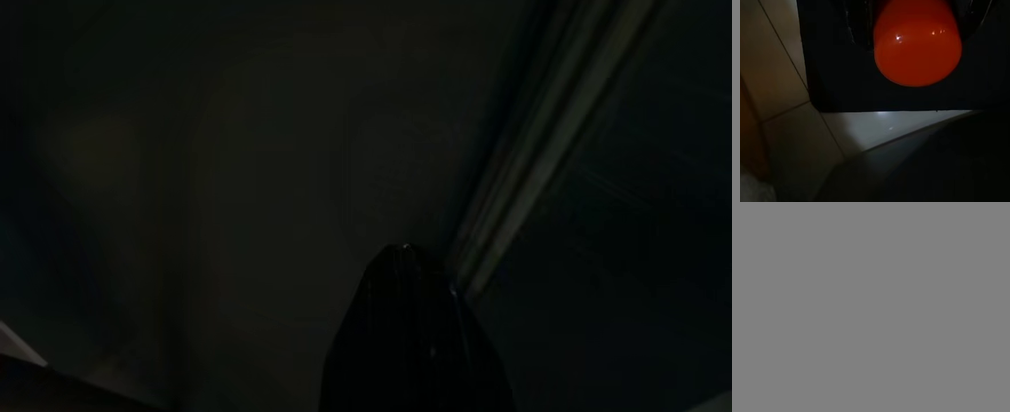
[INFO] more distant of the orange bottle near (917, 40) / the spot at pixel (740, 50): spot at pixel (740, 50)
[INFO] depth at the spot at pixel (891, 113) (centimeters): 77.2
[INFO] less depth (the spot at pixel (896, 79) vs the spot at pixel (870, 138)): spot at pixel (896, 79)
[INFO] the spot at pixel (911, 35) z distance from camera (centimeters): 6.9
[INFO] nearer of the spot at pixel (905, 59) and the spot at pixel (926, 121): spot at pixel (905, 59)
